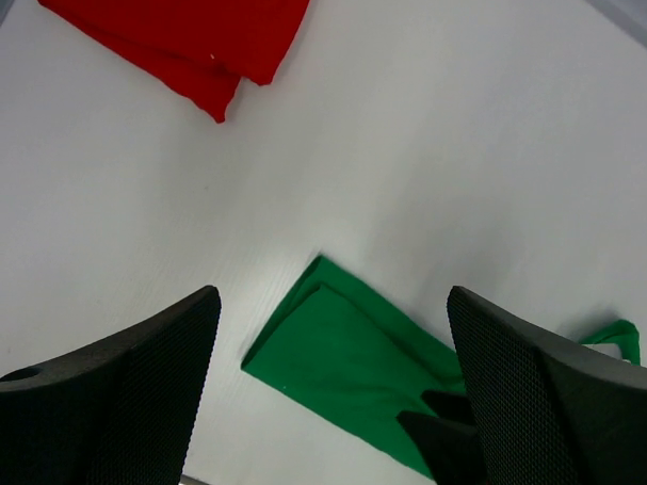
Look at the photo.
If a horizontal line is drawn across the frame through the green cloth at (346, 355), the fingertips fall above it.
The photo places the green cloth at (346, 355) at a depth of 468 mm.
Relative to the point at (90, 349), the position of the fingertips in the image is higher.
